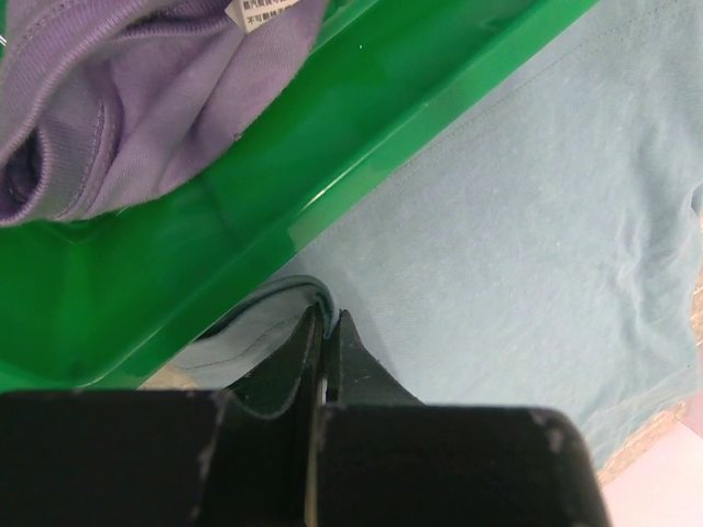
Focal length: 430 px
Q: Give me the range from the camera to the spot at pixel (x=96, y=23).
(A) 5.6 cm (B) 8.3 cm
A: (B)
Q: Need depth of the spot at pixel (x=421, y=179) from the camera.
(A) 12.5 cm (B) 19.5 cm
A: (B)
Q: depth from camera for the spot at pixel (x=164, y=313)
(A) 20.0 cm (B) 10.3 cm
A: (B)
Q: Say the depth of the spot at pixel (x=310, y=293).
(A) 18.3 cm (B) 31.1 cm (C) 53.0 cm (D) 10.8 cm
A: (A)
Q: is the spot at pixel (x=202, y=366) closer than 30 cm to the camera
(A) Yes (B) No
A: (A)
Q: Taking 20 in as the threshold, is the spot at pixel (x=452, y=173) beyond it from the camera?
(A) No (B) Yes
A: (A)
